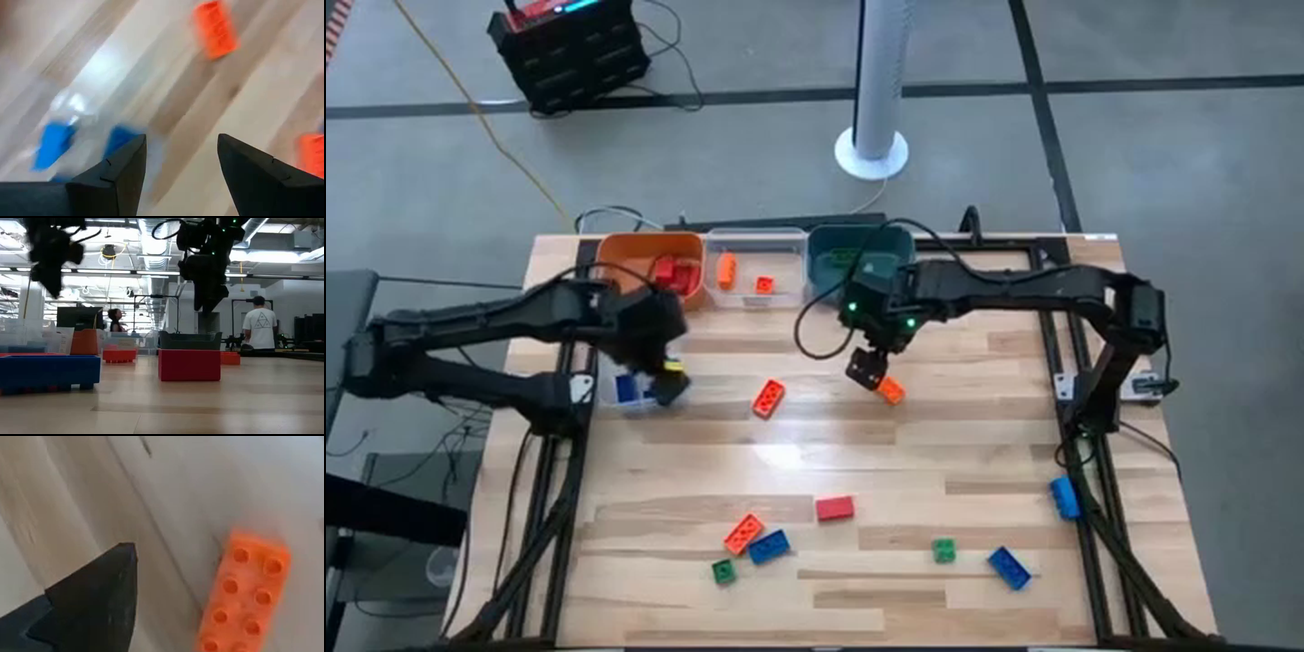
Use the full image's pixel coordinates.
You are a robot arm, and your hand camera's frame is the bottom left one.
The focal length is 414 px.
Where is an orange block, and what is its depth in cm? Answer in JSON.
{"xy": [243, 599], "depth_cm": 19.9}
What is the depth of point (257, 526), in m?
0.216
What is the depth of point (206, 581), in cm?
22.2
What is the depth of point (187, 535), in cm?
22.1
